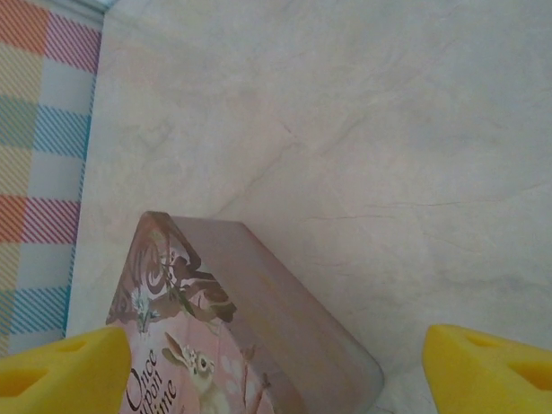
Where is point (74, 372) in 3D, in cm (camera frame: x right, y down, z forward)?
(-4.1, 3.3, 6.9)

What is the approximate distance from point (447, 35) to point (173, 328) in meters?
0.23

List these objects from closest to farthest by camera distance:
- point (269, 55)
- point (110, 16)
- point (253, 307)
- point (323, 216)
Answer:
point (253, 307)
point (323, 216)
point (269, 55)
point (110, 16)

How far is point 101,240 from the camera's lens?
1.800 feet

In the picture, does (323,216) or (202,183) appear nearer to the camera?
(323,216)

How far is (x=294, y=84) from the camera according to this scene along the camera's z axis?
0.28 meters

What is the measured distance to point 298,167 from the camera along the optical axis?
0.26 metres

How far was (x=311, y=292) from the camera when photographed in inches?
9.63

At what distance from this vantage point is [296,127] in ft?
0.88

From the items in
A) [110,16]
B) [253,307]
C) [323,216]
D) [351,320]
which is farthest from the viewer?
[110,16]

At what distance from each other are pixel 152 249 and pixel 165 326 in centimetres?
5.2

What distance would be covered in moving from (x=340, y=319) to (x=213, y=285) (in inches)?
3.39

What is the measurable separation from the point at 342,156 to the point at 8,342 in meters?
0.74

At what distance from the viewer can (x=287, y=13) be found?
0.29 m

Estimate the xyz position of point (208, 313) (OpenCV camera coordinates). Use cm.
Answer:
(-3.5, 5.6, 18.4)

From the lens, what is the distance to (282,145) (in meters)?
0.28

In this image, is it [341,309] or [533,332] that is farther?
[341,309]

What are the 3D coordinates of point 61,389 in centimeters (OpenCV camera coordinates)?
(-4.1, 3.5, 6.6)

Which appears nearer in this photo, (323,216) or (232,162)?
(323,216)

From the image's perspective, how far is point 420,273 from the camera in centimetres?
19.3

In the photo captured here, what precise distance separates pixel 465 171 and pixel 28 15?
2.560ft

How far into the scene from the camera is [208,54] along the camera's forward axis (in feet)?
1.22

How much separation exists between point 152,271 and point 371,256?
0.14 metres
